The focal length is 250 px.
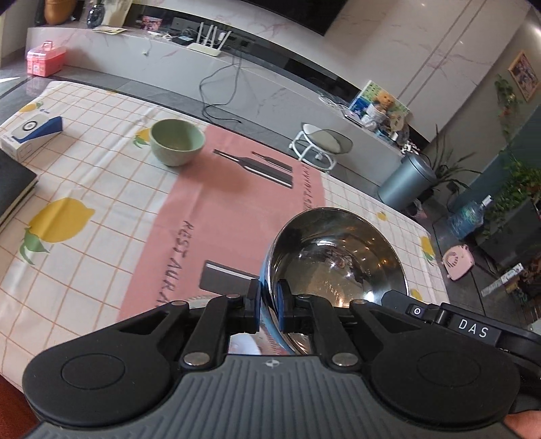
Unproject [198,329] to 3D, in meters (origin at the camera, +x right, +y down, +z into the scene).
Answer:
(-0.023, 0.034, 0.074)

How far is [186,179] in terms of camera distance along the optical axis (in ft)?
1.293

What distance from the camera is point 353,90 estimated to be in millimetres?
1512

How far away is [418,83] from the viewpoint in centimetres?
133.8

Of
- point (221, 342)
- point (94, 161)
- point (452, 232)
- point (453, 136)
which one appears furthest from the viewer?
point (452, 232)

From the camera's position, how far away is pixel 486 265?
218.1cm

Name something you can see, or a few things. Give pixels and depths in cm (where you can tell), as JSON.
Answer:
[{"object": "green bowl", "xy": [177, 142], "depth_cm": 41.4}, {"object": "dark book", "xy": [14, 189]}, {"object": "steel bowl", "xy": [338, 257], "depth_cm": 20.3}, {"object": "blue-and-white box", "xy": [32, 133]}]

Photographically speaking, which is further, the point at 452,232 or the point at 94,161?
the point at 452,232

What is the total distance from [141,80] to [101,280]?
1.524m

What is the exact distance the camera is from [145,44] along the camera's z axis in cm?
106.9

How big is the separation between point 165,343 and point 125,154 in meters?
0.399

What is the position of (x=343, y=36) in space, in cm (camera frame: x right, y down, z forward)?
(44.6, -117.5, 119.4)

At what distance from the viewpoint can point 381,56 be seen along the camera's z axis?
1255 mm

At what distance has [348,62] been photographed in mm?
1327

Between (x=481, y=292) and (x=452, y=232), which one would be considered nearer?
(x=481, y=292)

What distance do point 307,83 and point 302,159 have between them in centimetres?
63.5

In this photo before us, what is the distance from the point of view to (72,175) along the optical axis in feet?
0.958

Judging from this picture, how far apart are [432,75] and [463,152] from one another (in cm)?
78.6
